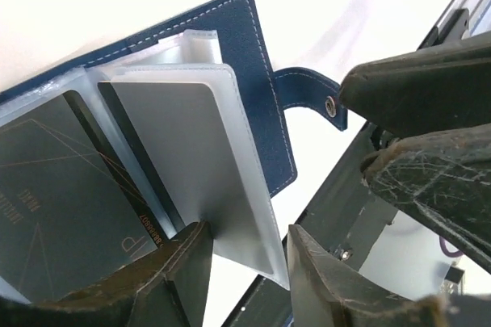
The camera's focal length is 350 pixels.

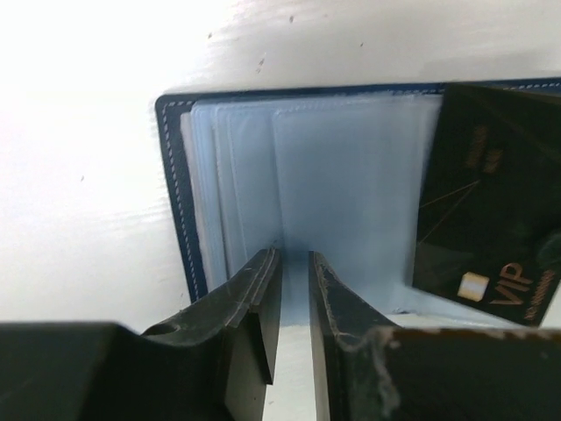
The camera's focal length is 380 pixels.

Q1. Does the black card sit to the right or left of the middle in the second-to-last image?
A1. left

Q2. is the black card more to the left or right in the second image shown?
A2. right

